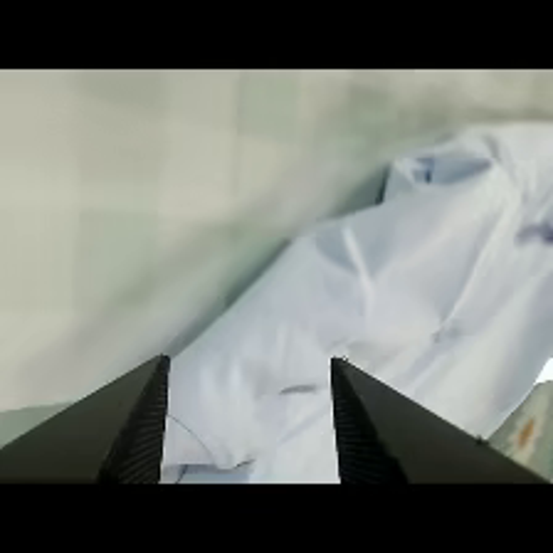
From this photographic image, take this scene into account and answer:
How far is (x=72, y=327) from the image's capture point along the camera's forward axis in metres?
0.241

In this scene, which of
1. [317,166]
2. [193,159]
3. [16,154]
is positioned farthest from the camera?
[317,166]

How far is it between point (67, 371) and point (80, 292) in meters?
0.034

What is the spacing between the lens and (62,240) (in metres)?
0.228

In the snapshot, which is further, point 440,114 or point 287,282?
point 440,114

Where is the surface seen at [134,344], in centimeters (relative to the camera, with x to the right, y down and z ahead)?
(-5.5, 2.6, 26.6)

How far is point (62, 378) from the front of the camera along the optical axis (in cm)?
24.5

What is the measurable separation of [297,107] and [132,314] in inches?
5.17

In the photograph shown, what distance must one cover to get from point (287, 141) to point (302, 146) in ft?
0.038

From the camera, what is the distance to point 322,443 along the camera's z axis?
0.373 meters

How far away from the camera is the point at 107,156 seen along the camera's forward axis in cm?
23.1

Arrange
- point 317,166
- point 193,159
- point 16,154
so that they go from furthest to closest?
point 317,166, point 193,159, point 16,154

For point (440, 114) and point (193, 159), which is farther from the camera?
point (440, 114)

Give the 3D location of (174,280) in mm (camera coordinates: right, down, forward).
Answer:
(-38, -3, 271)

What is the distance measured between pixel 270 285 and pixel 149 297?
0.228 feet

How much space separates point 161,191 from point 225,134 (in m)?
0.042

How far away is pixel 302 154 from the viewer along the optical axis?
30.8 cm

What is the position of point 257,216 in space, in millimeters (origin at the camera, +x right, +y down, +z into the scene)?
(0, -35, 298)

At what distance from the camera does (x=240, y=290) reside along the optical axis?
0.998ft

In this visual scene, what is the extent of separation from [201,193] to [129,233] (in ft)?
0.131

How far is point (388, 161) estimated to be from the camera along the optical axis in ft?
1.192

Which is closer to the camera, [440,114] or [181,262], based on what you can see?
[181,262]

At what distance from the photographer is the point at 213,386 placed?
0.285 meters
